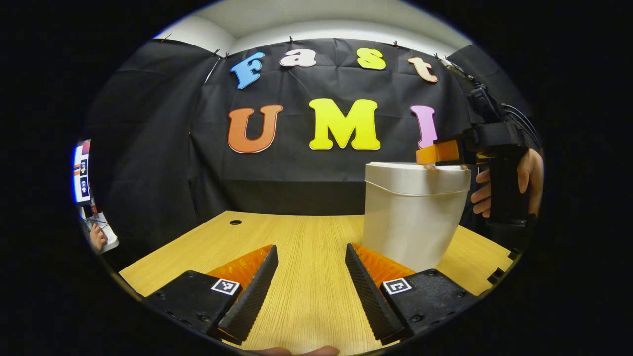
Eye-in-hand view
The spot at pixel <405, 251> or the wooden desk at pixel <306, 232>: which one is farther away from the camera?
wooden desk at pixel <306, 232>
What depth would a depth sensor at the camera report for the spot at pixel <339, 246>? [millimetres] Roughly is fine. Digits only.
410
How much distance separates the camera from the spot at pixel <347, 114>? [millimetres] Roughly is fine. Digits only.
670
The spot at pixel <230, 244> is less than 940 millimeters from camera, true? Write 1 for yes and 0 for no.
1
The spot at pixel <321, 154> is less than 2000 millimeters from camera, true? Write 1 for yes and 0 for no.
1
